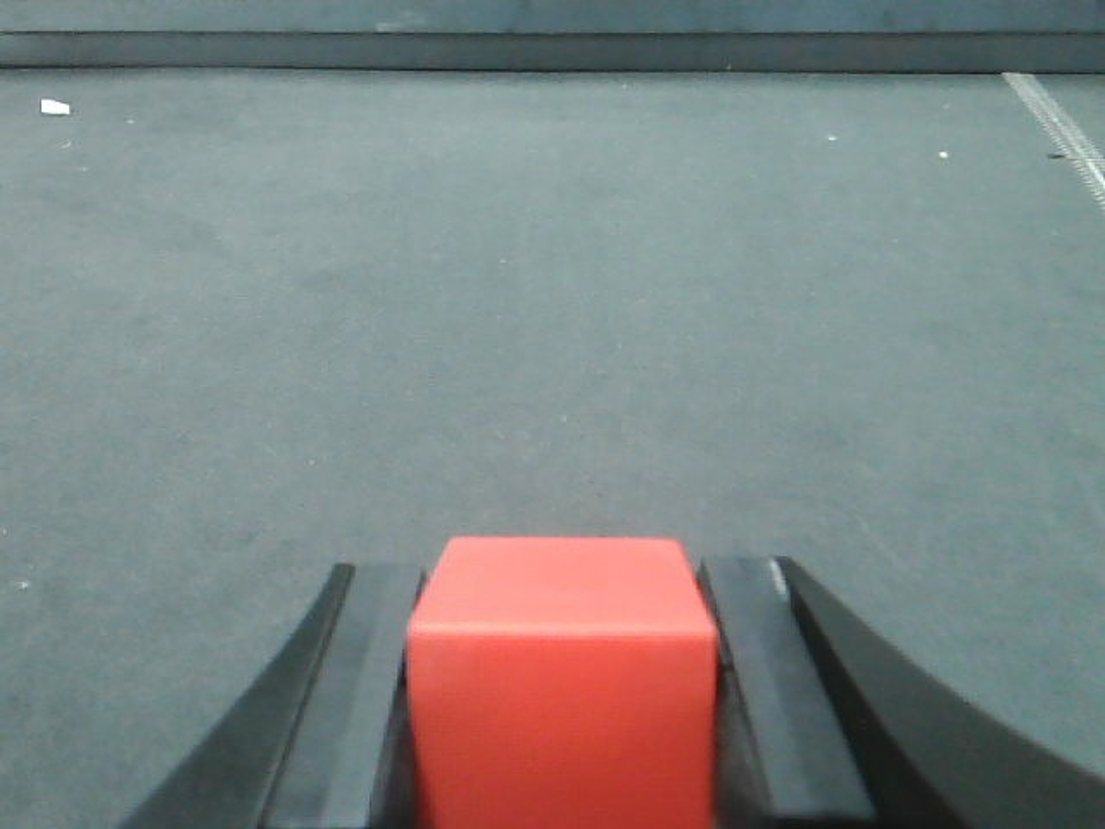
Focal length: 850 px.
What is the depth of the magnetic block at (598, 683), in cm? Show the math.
Physical size ≈ 3.3 cm
Edges: (408, 683), (715, 683)
Size in pixels = 715 - 408 = 307 px
Distance from the camera = focal length × physical size / size in pixels = 850 × 3.3 / 307 = 9.1 cm
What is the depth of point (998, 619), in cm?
36.4
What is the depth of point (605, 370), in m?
0.516
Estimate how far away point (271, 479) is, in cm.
45.6
